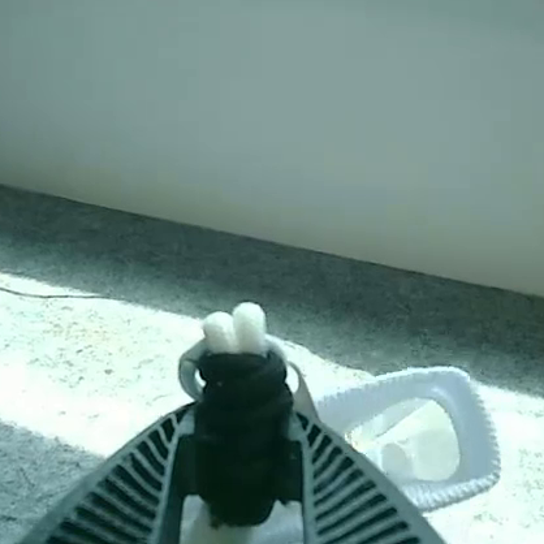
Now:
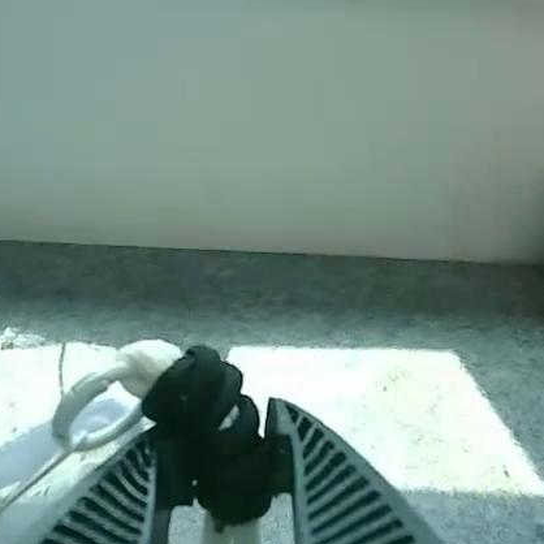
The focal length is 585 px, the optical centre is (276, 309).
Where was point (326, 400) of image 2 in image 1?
[509, 445]
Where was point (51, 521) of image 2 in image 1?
on the gripper
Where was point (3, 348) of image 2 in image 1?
hidden
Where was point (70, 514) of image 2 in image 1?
on the gripper
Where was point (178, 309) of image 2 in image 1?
[369, 323]
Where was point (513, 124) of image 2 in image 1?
out of view
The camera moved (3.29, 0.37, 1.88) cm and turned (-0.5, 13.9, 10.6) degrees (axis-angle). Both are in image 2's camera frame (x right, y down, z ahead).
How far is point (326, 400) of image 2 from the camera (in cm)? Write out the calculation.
In image 1: (509, 445)
Lens distortion: small
Without the rotation = (509, 445) rotated by (0.5, -13.9, -10.6) degrees = (375, 401)
Disparity in x = 375 - 326 = 49 px
Pixels from centre = 375 - 276 = 99 px
Depth = (focal length × move right - pixels from centre × move ahead) / disparity = (585 × 3.29 - 99 × 1.88) / 49 = (1924.65 - 186.12) / 49 = 1738.53 / 49 = 35.5 cm
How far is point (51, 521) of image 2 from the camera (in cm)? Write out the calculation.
In image 1: it moves with the camera, so can't triangulate
Estimated depth ≈ 8.6 cm
